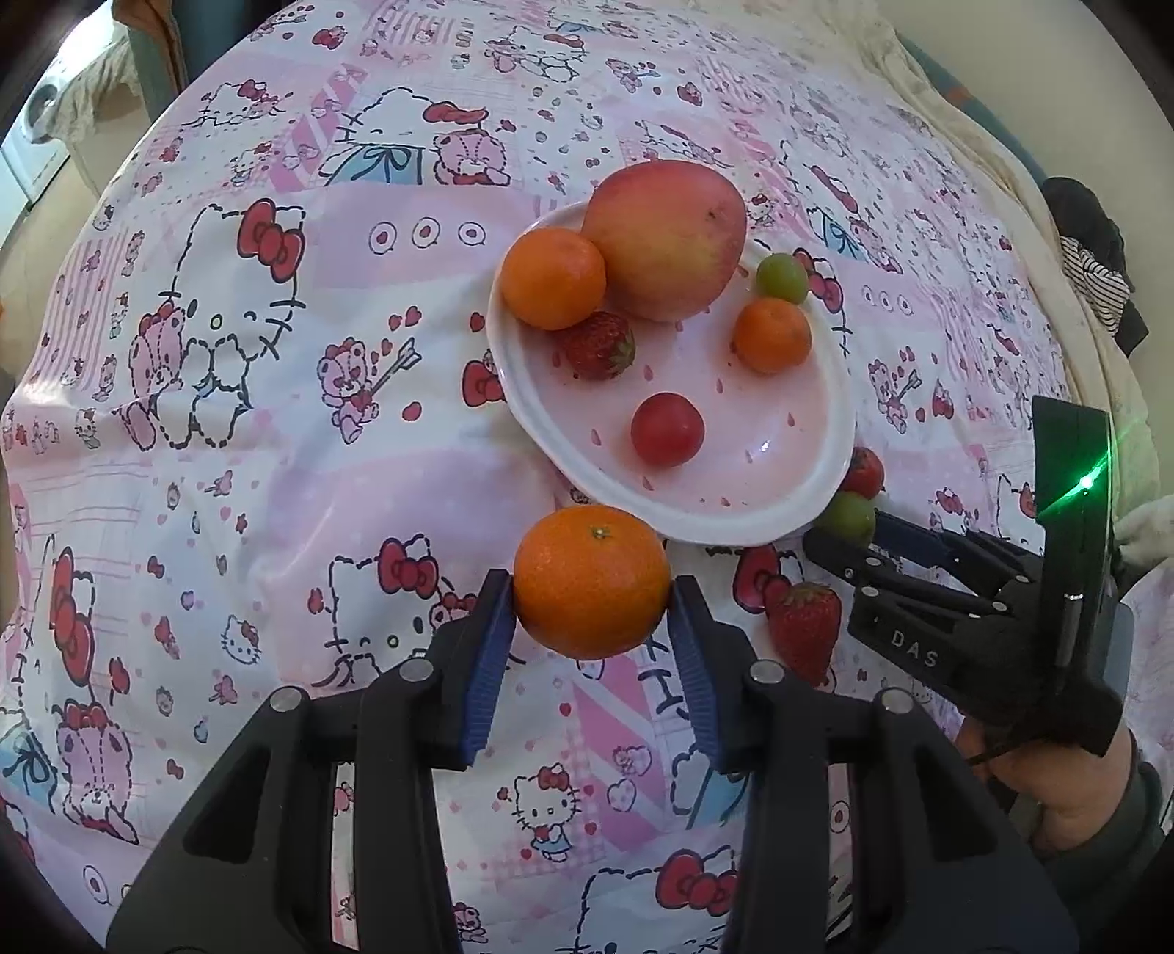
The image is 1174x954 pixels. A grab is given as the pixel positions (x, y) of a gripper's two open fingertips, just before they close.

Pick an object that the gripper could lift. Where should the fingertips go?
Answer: [[743, 242], [814, 331]]

